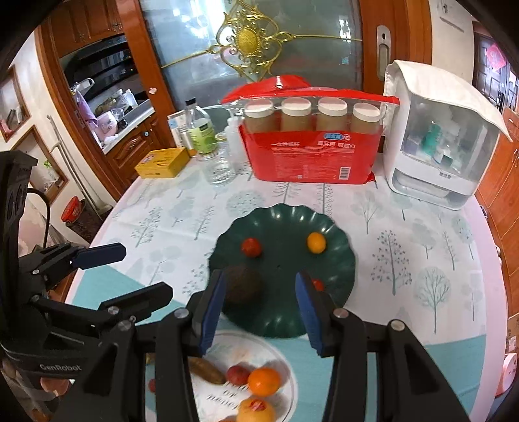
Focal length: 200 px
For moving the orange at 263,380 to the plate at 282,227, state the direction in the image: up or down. Up
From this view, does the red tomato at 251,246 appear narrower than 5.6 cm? Yes
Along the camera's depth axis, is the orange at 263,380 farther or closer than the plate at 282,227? Closer
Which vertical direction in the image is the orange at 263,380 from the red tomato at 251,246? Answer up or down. Down
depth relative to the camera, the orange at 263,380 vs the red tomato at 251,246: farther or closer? Closer
